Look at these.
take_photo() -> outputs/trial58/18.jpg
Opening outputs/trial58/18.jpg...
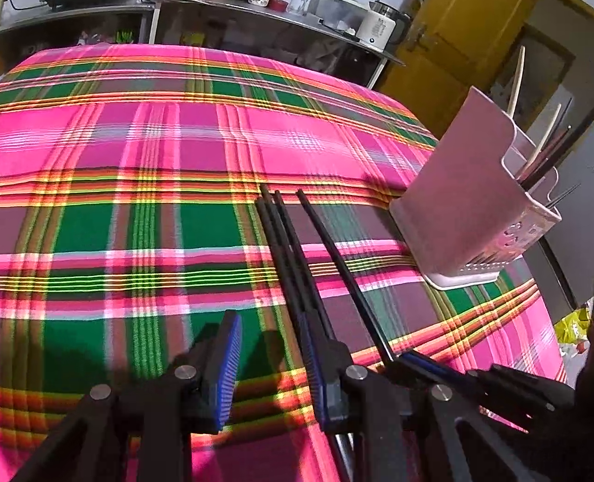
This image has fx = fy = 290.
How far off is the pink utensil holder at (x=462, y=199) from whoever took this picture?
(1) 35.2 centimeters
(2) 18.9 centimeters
(2) 18.9 centimeters
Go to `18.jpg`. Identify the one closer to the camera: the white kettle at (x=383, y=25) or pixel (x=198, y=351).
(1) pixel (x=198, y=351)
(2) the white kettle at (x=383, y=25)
(1) pixel (x=198, y=351)
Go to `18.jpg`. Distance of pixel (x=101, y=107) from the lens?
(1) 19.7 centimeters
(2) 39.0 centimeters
(1) 19.7 centimeters
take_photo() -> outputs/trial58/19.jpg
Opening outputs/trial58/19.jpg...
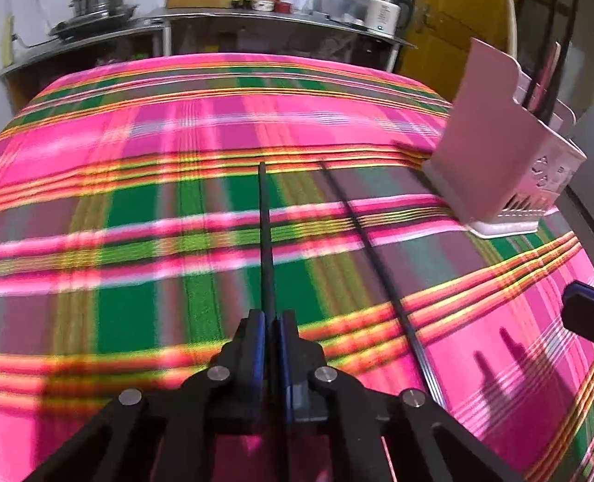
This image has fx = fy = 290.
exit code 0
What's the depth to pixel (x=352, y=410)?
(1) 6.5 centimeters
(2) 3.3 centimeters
(1) 6.5 centimeters
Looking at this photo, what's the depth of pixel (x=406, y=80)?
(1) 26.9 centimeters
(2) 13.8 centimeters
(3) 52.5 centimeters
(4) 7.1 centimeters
(3) 52.5 centimeters
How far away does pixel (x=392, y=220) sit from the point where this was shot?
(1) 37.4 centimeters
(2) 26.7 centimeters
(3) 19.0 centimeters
(3) 19.0 centimeters
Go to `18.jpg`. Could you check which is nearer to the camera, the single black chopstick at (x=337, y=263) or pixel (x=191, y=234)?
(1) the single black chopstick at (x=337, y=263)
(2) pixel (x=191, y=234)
(2) pixel (x=191, y=234)
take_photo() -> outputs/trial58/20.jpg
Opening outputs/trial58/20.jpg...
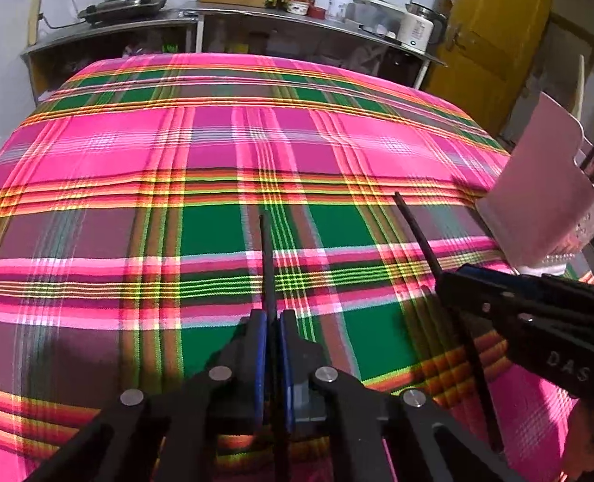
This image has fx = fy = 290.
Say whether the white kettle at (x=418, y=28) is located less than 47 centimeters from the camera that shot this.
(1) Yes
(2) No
(2) No
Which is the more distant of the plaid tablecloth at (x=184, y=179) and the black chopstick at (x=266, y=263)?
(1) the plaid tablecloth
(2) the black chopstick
(1) the plaid tablecloth
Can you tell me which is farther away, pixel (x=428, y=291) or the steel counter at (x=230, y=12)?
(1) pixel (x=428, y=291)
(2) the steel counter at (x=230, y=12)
(2) the steel counter at (x=230, y=12)
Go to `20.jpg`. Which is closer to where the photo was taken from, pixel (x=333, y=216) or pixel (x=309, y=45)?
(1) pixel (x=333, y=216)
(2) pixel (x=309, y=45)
(1) pixel (x=333, y=216)
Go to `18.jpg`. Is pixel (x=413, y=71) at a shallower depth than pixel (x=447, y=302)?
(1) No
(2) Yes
(1) No
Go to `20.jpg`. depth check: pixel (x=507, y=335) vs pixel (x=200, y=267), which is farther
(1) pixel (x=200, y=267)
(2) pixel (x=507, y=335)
(1) pixel (x=200, y=267)
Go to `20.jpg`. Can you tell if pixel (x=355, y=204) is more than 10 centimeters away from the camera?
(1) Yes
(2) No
(1) Yes
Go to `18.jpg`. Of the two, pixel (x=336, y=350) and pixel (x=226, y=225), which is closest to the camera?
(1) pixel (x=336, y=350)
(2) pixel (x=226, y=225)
(1) pixel (x=336, y=350)
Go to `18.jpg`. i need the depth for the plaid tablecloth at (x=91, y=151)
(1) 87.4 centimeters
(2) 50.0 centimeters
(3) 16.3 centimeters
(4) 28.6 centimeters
(3) 16.3 centimeters
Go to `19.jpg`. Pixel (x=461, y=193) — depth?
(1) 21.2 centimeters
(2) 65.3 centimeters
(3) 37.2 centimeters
(1) 21.2 centimeters
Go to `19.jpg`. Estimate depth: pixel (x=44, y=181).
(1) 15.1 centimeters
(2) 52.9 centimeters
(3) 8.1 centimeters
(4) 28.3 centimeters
(1) 15.1 centimeters
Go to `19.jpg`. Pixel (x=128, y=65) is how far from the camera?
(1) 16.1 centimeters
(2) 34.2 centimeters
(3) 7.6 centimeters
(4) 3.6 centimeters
(2) 34.2 centimeters
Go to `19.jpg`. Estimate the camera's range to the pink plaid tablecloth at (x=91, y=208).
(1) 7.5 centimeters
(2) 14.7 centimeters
(2) 14.7 centimeters
